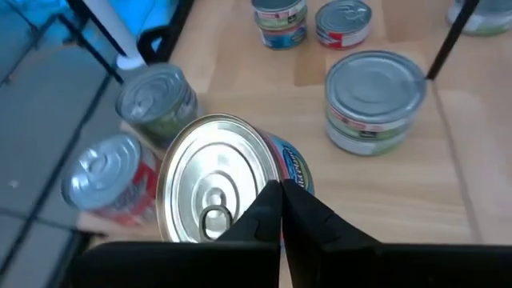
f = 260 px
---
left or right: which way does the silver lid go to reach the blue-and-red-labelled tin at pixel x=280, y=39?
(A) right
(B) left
B
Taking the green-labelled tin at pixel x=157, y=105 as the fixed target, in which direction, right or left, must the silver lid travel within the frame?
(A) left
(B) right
A
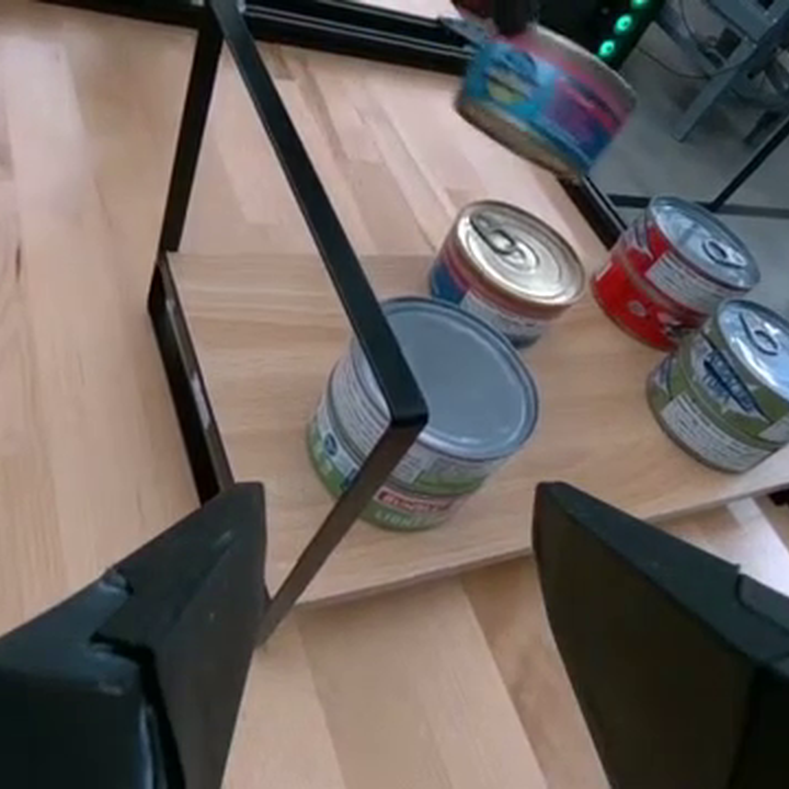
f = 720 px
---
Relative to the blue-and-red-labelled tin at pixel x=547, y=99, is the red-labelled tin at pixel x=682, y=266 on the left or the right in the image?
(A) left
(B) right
B
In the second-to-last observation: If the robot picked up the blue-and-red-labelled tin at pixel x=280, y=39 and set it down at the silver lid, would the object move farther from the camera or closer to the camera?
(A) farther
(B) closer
B
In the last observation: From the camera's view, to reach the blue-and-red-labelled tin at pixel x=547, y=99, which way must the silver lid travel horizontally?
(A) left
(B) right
A
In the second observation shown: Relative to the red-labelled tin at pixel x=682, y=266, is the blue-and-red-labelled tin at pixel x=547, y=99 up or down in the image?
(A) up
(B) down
A
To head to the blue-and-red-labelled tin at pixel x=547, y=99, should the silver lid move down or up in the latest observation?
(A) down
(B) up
B
